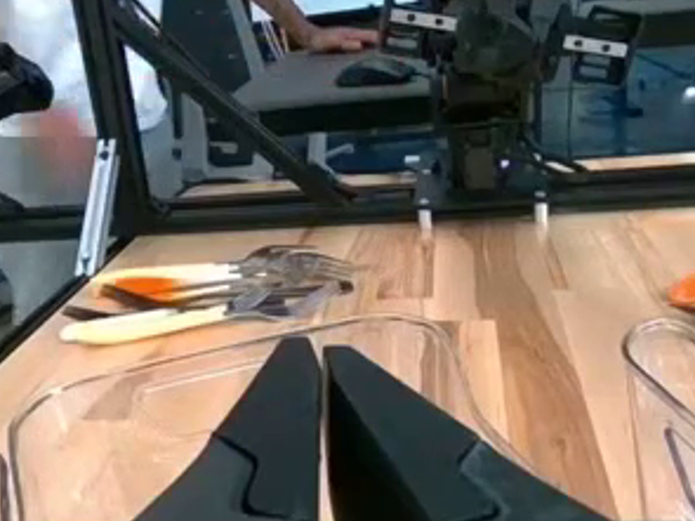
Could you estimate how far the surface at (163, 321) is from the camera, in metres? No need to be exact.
About 0.57 metres.
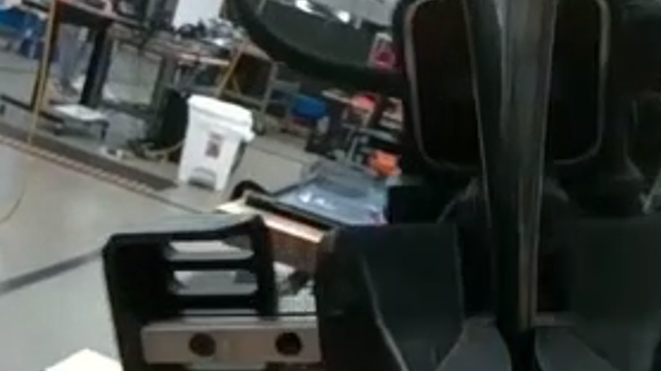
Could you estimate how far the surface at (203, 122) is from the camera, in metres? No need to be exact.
About 5.38 metres.
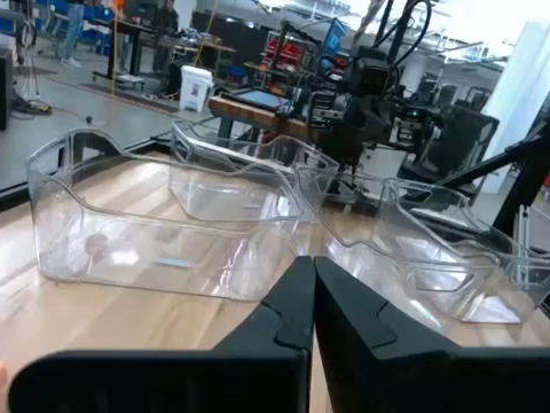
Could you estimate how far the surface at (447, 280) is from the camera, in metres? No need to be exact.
About 0.45 metres.
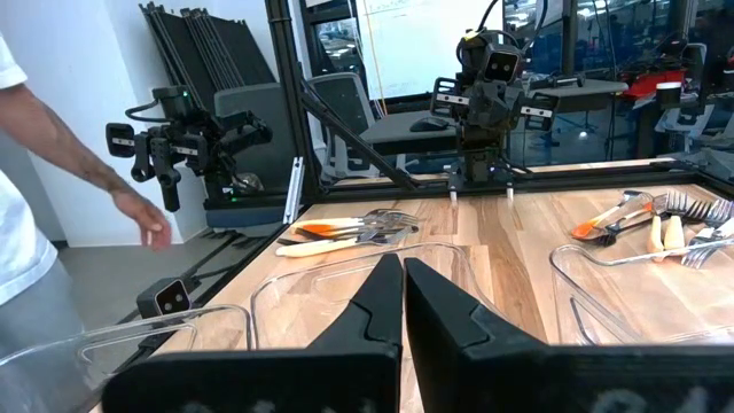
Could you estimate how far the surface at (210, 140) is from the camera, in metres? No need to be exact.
About 0.83 metres.
